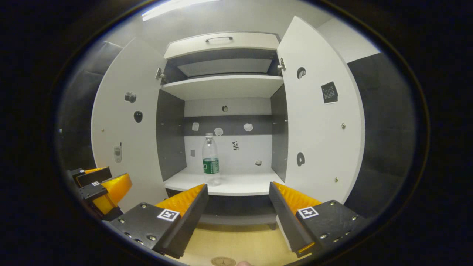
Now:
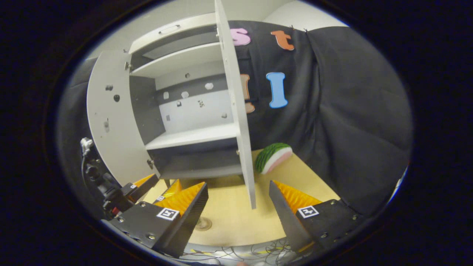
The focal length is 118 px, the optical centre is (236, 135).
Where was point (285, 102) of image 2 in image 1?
hidden
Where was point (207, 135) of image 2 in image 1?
[250, 188]
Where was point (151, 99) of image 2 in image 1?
[176, 126]
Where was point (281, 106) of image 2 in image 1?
hidden
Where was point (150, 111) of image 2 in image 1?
[173, 140]
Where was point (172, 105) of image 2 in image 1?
[201, 140]
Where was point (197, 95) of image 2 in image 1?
[232, 134]
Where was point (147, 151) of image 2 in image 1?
[166, 190]
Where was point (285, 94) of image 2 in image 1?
hidden
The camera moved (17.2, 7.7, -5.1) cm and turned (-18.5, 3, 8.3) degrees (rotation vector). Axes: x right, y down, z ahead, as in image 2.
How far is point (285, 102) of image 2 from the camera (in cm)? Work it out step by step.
Match in image 1: hidden, so can't triangulate
Estimated depth ~ 75.9 cm
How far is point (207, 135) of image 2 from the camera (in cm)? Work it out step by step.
Match in image 1: (250, 188)
Lens distortion: too large to triangulate
Estimated depth ~ 49.1 cm
